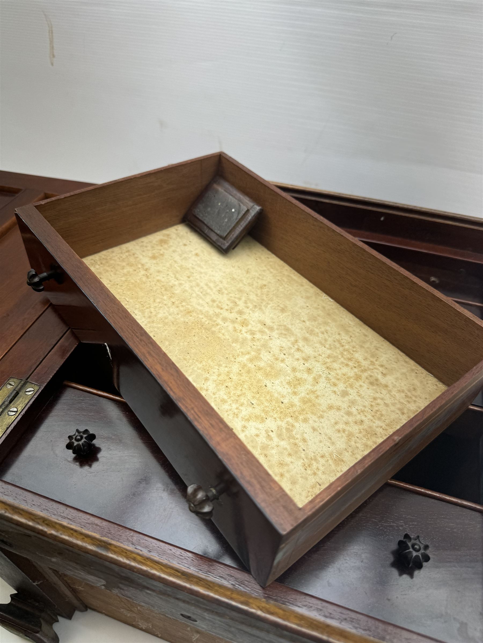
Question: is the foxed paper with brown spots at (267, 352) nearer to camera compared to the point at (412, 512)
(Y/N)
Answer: N

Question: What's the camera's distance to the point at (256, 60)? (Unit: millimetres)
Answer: That's 610 millimetres.

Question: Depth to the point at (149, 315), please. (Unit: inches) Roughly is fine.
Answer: 18 inches.

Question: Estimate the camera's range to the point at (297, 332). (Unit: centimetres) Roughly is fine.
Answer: 46 centimetres.

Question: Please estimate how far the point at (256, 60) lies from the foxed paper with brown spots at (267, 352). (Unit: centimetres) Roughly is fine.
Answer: About 32 centimetres.

